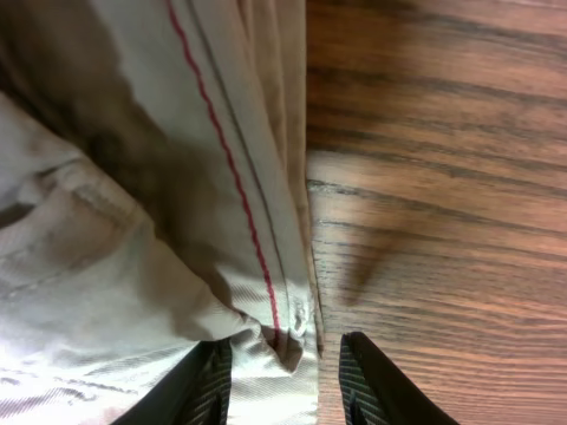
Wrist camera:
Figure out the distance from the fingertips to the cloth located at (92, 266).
4.9 cm from the fingertips.
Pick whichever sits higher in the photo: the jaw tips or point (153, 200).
Point (153, 200) is higher in the photo.
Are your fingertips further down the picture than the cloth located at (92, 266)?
Yes.
